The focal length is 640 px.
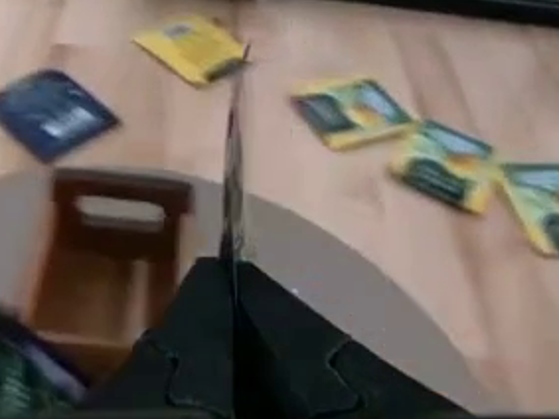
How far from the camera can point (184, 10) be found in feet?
1.747

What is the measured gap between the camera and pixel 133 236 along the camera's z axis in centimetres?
32.3

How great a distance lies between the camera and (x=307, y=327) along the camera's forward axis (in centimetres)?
8.1

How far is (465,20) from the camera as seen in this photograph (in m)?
0.618

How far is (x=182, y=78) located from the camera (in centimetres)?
46.8

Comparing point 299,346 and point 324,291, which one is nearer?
point 299,346

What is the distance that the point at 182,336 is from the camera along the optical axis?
0.249ft

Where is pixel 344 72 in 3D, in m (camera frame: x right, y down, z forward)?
(0.050, -0.109, 0.519)

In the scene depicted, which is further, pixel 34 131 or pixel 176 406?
pixel 34 131

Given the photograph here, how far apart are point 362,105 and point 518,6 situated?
239 mm

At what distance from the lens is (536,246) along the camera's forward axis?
1.410 ft

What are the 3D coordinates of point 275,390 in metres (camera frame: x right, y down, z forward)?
(-0.001, 0.020, 0.073)

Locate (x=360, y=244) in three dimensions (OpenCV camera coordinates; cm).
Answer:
(4.6, 2.0, 39.9)

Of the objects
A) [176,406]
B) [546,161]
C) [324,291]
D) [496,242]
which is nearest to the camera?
[176,406]

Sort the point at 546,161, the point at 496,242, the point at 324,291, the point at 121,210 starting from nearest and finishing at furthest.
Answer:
the point at 121,210 → the point at 324,291 → the point at 496,242 → the point at 546,161

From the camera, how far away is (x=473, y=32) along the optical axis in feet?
1.989

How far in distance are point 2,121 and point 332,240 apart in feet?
0.733

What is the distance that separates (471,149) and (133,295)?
274 mm

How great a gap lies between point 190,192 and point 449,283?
172mm

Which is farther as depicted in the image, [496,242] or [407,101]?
[407,101]

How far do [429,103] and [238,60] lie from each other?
0.494 ft

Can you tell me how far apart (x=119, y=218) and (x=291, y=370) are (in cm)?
25.8

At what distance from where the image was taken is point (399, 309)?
0.371 meters
